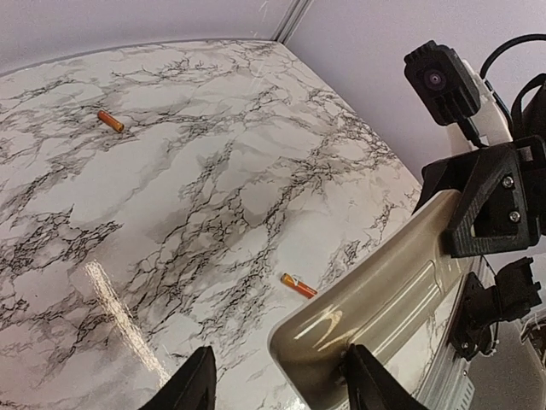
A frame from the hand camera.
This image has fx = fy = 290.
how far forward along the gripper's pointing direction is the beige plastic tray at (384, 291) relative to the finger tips Close to 2.0 cm.
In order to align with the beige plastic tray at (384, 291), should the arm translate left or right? Should be right.
